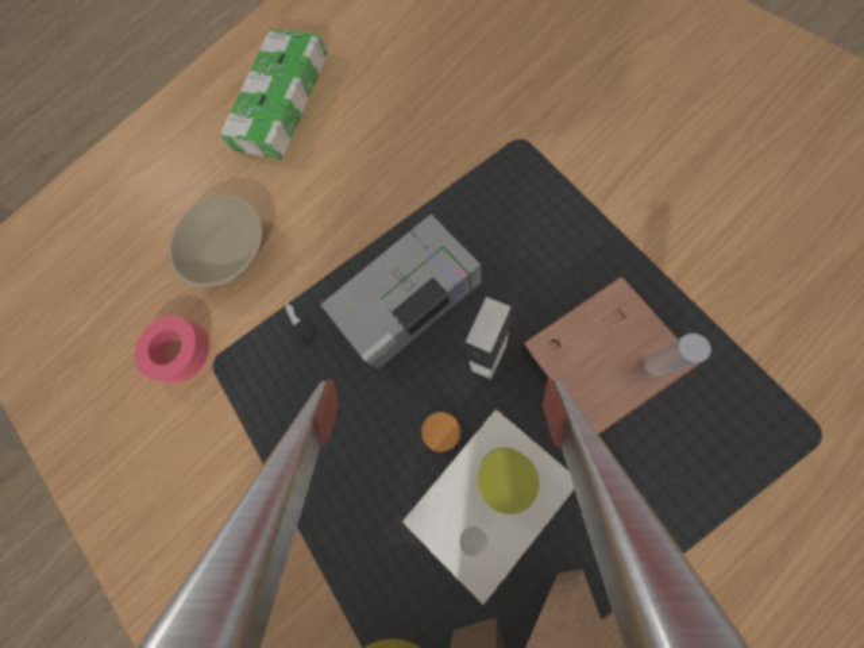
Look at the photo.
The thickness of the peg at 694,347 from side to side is 0.6 in.
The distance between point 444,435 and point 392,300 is 4.4 in.
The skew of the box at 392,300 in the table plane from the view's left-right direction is 40°.
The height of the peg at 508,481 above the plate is 1.7 in.
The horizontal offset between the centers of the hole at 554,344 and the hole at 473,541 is 5.7 in.
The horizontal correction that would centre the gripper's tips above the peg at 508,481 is 2.0 in.
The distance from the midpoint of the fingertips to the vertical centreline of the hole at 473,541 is 3.4 in.
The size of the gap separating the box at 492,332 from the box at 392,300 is 1.6 in.
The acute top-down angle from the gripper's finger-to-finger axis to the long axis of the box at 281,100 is 73°.
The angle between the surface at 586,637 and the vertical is 20°.
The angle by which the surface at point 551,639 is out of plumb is 0°.
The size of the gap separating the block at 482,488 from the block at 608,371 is 1.1 in.
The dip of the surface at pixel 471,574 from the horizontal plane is 0°.
